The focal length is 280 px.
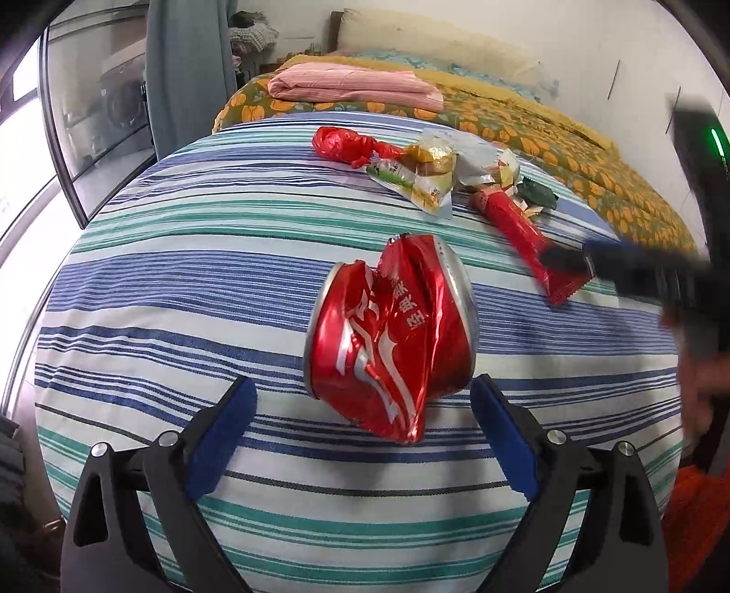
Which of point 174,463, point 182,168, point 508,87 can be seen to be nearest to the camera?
point 174,463

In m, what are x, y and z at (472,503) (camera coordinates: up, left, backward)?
(-0.086, -0.045, -0.088)

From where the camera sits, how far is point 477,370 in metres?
0.132

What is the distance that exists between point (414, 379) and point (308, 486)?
0.062 m

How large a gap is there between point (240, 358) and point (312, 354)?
5.9 centimetres

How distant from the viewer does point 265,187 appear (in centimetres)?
22.5

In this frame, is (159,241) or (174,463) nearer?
(174,463)

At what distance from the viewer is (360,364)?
8.0cm

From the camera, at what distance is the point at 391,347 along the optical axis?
8.7 cm

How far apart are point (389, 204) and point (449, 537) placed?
0.735 ft

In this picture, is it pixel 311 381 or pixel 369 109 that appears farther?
pixel 369 109

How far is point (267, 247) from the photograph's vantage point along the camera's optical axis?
174 millimetres

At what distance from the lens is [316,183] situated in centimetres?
23.3

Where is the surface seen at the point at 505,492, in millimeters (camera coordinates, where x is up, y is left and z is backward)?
(-86, -62, -91)

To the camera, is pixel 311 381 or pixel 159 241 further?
pixel 159 241

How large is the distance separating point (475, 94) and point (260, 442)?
4.065ft

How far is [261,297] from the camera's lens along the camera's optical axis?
0.482 feet

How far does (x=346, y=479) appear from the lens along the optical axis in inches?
3.69

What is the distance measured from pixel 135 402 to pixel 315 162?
0.260 m

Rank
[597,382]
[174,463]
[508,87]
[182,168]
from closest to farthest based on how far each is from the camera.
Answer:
[174,463] → [597,382] → [182,168] → [508,87]

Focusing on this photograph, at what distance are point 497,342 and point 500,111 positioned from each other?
0.894m

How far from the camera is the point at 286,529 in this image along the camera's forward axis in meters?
0.076

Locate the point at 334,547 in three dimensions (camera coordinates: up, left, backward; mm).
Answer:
(-94, 11, -74)
